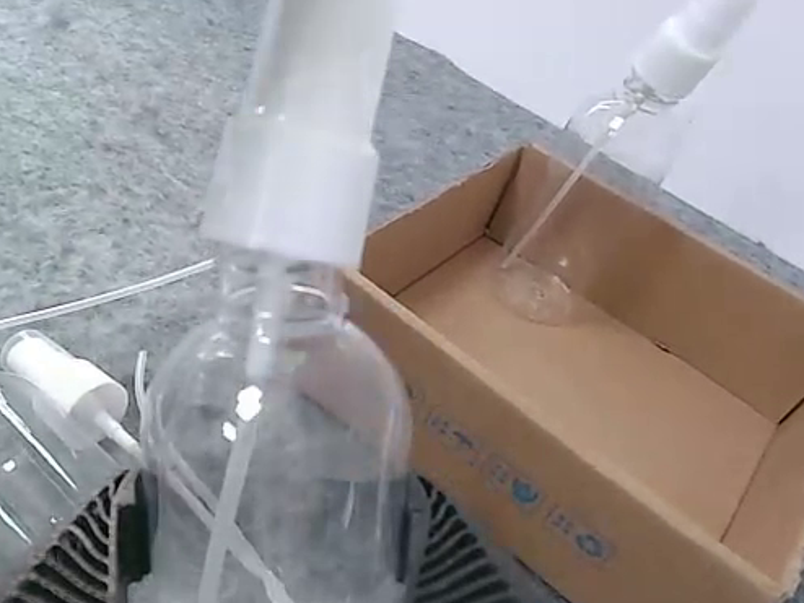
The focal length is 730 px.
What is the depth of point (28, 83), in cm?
36.7
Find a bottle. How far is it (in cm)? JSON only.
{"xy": [633, 125], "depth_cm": 26.5}
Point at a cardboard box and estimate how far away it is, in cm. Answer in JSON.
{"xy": [622, 444], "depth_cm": 27.7}
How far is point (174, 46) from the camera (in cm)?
42.9
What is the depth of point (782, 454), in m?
0.27
